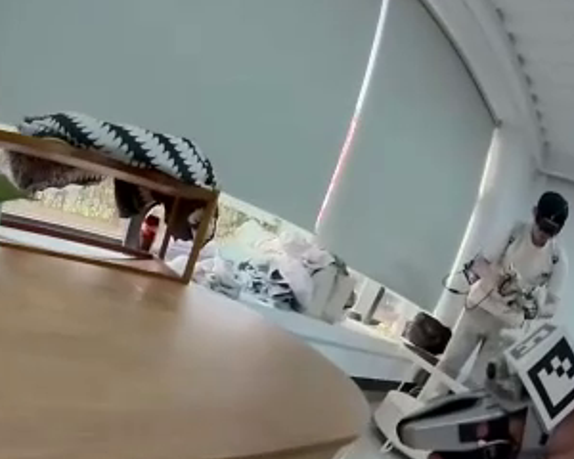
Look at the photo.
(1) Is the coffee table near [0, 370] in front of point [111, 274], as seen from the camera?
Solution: yes
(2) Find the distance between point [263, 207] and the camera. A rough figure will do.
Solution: 4 feet
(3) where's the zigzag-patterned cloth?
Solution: on top of the wooden frame
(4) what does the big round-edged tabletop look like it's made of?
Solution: It looks like light wood or a wood-effect laminate.
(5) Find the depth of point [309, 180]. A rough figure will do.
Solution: 5 feet
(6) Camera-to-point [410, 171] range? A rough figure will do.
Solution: 6 feet
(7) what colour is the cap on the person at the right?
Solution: The cap is black.
